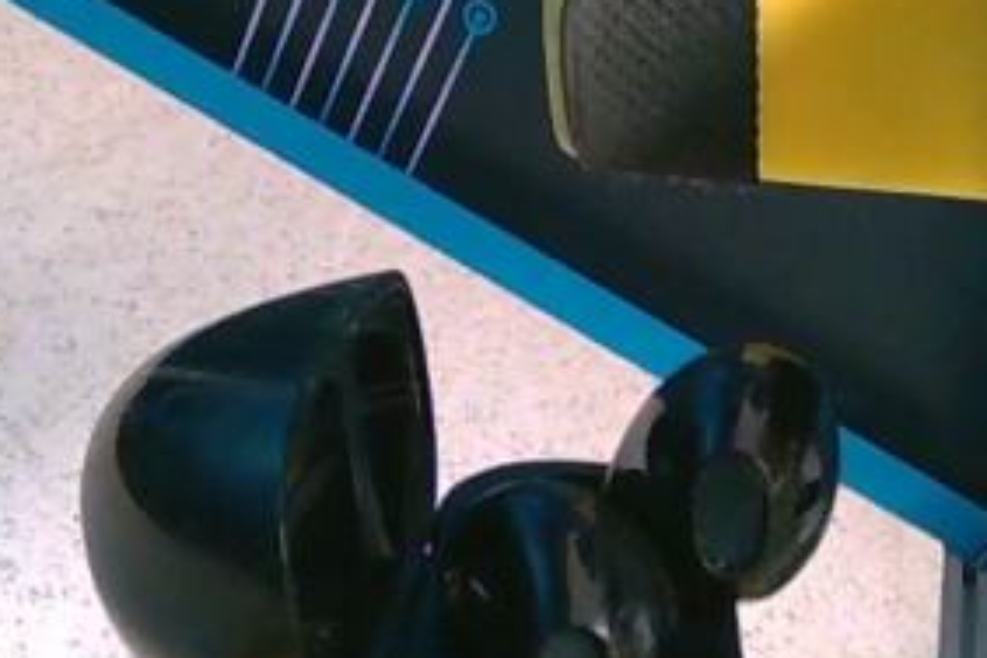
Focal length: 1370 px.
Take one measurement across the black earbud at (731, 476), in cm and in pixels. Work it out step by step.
Real size ≈ 1.4 cm
Edges: (662, 547), (820, 388)
Size in the image = √((820 - 662)² + (547 - 388)²) = 224 px
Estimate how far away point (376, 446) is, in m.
0.092
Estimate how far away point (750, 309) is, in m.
0.708
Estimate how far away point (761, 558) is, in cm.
7.5
